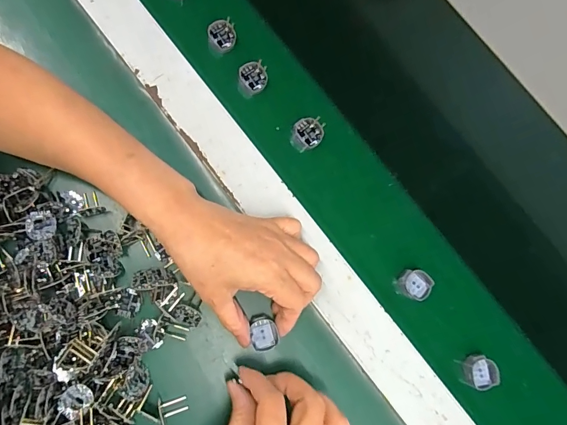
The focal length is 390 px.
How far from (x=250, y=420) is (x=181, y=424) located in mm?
68

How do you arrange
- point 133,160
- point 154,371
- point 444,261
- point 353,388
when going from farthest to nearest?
point 444,261
point 353,388
point 154,371
point 133,160

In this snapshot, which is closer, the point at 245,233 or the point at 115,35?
the point at 245,233

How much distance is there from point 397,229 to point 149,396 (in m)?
0.28

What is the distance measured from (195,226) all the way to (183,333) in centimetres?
10.6

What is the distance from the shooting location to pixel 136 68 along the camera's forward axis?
13.98 inches

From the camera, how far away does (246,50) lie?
1.367 feet

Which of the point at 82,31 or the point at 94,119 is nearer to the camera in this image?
the point at 94,119

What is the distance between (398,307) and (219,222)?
22.0cm

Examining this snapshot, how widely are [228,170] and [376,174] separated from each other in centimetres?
14.9

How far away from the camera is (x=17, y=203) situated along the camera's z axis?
31.1 centimetres

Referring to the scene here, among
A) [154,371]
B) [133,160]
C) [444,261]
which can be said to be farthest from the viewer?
[444,261]

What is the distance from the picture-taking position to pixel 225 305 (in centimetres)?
31.2

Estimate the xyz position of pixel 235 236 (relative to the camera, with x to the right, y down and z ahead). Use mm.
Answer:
(-37, 18, 298)

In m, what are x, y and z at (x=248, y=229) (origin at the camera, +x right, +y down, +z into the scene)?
(-0.029, 0.013, 0.309)

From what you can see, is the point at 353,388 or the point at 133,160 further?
the point at 353,388

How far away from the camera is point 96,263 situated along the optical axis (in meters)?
0.32

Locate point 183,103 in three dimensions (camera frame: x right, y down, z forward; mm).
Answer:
(-95, -103, 360)

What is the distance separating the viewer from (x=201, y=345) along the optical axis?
0.34m

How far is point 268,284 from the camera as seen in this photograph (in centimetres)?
29.3

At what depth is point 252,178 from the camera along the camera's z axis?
1.185 ft

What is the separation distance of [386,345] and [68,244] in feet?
0.96

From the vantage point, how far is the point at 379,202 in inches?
16.14
